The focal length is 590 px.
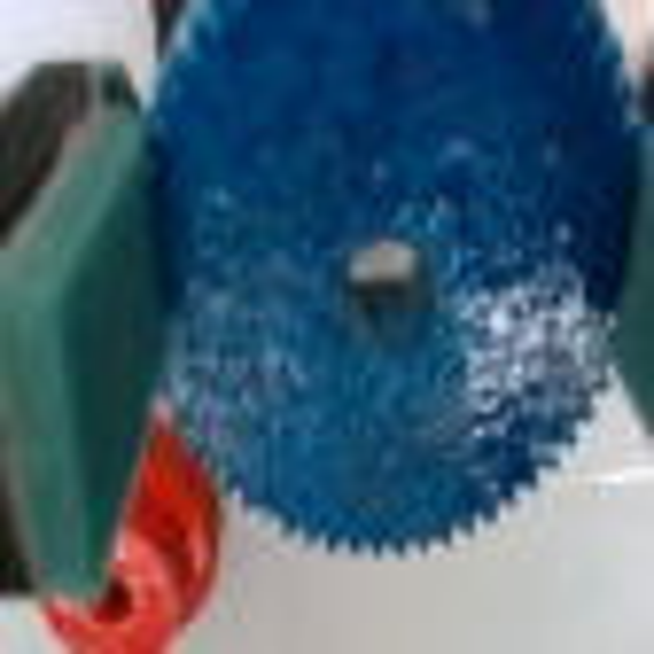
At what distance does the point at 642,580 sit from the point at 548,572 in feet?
0.234

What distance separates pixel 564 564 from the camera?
1.098 feet

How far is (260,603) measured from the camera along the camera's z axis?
1.098 ft

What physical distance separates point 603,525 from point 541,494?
0.179 ft

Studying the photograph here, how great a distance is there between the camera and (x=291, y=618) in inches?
13.26

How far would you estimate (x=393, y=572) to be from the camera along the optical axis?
13.10 inches

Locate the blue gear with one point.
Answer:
(369, 237)

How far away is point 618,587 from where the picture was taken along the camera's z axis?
34.1cm

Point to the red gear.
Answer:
(151, 580)

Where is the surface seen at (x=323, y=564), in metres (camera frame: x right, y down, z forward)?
(-0.004, 0.139, 0.332)

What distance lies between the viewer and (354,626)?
0.337 metres

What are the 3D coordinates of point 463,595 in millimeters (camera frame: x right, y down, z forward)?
(81, 163, 336)

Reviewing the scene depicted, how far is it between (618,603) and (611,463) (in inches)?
4.19

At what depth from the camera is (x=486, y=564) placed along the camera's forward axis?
33.3cm

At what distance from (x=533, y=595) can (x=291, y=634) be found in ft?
0.498

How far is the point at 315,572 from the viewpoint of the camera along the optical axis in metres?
0.332
